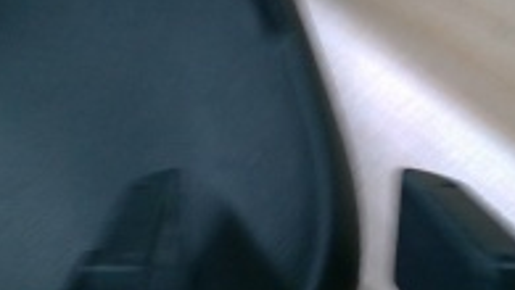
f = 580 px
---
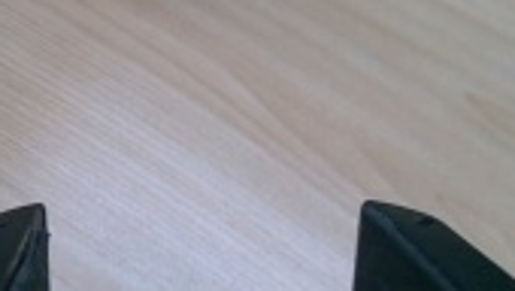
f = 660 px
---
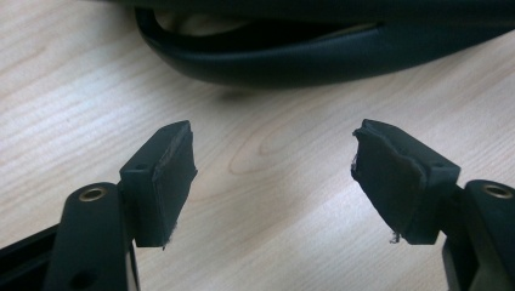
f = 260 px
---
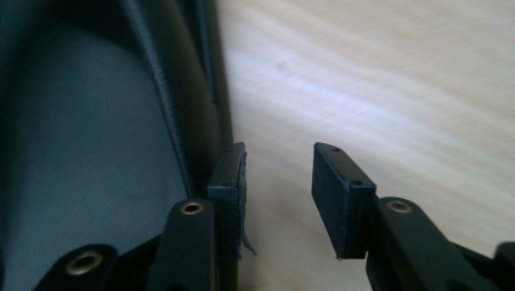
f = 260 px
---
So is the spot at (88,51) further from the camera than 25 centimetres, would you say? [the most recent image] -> No
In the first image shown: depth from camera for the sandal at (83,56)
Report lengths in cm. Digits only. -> 12.8
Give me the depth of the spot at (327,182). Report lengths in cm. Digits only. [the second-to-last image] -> 16.0
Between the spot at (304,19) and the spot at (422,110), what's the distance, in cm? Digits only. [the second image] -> 6.3
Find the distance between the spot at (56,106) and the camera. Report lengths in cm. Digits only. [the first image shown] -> 12.3
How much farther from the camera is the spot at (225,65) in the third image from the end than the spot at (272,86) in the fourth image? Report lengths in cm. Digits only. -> 13.3
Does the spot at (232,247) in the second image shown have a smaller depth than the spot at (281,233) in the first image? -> No
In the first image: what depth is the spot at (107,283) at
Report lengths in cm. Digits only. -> 6.9
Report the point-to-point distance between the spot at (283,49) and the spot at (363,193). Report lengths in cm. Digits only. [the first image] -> 3.5
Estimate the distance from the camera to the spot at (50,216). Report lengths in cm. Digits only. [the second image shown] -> 21.4
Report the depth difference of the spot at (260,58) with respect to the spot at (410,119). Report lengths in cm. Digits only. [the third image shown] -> -5.9
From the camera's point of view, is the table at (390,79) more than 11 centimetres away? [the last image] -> Yes
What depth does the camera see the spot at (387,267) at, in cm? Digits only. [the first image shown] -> 11.1
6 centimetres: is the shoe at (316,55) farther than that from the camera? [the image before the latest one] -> Yes
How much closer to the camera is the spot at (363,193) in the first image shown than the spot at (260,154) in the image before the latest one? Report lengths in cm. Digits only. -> 3.7
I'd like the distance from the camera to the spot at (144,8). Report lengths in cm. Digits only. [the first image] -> 13.2
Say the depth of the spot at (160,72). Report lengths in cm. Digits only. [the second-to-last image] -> 16.7
